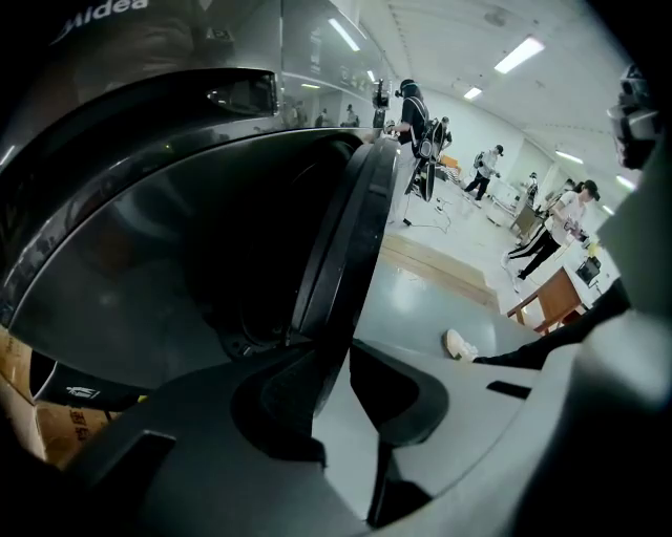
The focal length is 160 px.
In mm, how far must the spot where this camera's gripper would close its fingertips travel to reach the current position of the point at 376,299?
740

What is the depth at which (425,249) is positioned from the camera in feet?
4.765

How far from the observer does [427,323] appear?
2.387 feet

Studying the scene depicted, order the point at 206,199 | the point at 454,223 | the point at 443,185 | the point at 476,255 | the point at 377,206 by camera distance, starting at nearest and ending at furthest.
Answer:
the point at 206,199 < the point at 377,206 < the point at 476,255 < the point at 454,223 < the point at 443,185

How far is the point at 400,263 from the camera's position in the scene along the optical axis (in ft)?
3.867

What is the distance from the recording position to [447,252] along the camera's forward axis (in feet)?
5.297

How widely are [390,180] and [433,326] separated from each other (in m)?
0.860

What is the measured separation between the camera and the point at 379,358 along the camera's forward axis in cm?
7.4

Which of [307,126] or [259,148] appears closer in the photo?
[259,148]

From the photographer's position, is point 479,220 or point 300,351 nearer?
point 300,351

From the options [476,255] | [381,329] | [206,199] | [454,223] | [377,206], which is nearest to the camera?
[206,199]

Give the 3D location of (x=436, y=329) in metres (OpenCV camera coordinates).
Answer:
(0.517, 0.326, 0.705)

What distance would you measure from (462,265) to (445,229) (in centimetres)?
85.1

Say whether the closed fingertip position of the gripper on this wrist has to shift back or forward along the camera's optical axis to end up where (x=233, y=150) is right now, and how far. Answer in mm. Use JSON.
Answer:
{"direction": "back", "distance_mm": 44}

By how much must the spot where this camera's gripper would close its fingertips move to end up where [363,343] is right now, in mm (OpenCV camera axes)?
(10, -5, -16)

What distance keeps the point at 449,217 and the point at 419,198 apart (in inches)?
25.04

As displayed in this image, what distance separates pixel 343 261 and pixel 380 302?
2.512ft

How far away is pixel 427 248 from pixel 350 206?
168.1 centimetres

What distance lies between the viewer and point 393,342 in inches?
26.22

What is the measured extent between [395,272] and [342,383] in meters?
0.685

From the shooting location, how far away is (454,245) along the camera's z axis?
5.625 ft

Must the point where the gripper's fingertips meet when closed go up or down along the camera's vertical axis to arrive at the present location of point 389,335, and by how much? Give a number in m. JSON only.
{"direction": "down", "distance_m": 0.268}

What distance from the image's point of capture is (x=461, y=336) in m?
0.678

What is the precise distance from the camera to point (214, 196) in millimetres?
72

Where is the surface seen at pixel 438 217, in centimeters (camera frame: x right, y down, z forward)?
(158.0, -76.1, 213.8)

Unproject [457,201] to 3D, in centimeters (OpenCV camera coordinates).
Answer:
(256.6, -137.8, 273.2)

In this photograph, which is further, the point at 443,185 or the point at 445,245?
the point at 443,185
